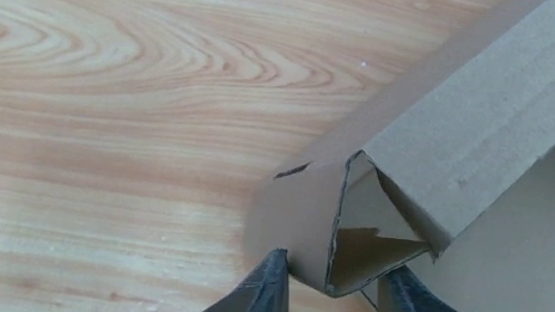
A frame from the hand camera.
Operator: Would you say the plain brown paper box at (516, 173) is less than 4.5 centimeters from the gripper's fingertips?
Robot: No
